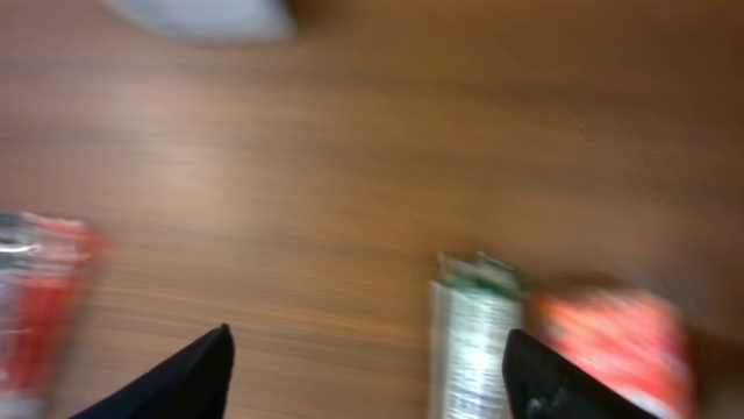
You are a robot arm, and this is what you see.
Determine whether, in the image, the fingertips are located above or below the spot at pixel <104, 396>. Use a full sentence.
The fingertips appear above the spot at pixel <104, 396> in the image.
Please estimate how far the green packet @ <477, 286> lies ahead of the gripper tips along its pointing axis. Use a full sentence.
Along the gripper's pointing direction, the green packet @ <477, 286> lies ahead of the fingertips by 0.096 m.
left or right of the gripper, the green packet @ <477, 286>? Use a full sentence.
In the photo, the green packet @ <477, 286> is found to the right of the gripper.
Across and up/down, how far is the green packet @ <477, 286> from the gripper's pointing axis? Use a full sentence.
The alignment correction needed for the green packet @ <477, 286> in the end effector's frame is 0.058 m right and 0.051 m down.
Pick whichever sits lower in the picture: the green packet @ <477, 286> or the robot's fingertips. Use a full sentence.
The robot's fingertips are lower in the picture.
